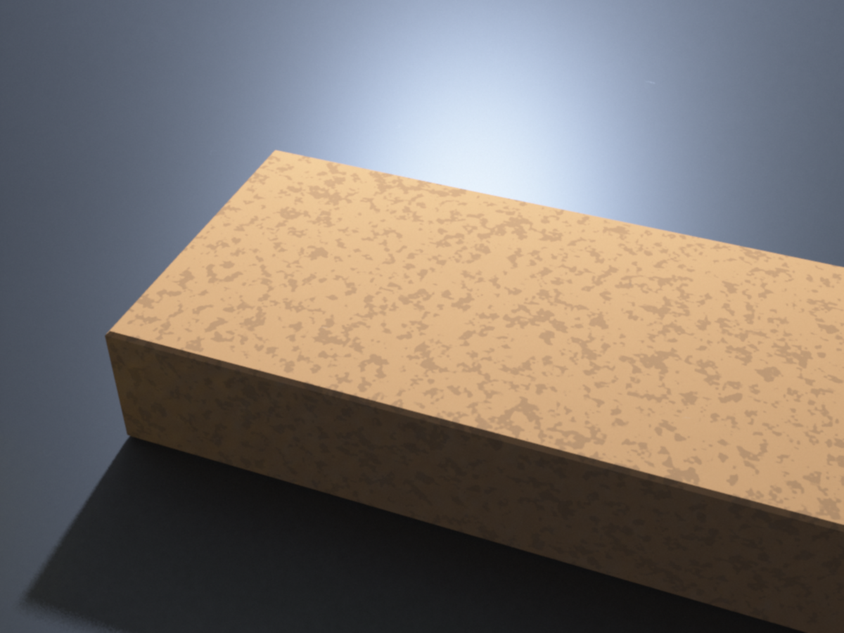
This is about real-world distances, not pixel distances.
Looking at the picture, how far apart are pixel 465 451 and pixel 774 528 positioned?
0.053 meters

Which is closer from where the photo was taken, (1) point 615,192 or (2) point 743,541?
(2) point 743,541

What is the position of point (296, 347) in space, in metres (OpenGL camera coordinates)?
(-0.024, -0.006, -0.193)

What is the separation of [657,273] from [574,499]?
5.9 centimetres

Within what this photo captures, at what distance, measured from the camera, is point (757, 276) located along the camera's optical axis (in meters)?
0.215

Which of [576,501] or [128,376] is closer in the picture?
[576,501]

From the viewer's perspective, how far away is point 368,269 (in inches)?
8.39

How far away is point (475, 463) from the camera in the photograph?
0.600ft

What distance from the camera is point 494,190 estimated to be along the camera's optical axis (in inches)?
11.50

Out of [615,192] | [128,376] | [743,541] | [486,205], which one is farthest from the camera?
[615,192]

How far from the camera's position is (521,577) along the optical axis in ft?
0.620

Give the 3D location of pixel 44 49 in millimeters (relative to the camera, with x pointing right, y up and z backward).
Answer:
(-132, 93, -356)

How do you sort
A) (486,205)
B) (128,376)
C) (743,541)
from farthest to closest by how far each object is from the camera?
(486,205) > (128,376) > (743,541)

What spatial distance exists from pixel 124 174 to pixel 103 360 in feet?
0.265

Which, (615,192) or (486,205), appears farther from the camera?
(615,192)

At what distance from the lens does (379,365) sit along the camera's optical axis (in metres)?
0.190

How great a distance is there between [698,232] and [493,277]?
0.091m

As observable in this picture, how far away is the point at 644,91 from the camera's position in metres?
0.343

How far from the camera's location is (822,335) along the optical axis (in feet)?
0.657

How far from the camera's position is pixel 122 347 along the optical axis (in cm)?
19.6

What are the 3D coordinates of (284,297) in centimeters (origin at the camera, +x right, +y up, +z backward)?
(-2.8, 0.4, -20.5)

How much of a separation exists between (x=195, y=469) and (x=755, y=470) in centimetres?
10.8

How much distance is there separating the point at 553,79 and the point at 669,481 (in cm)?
20.8
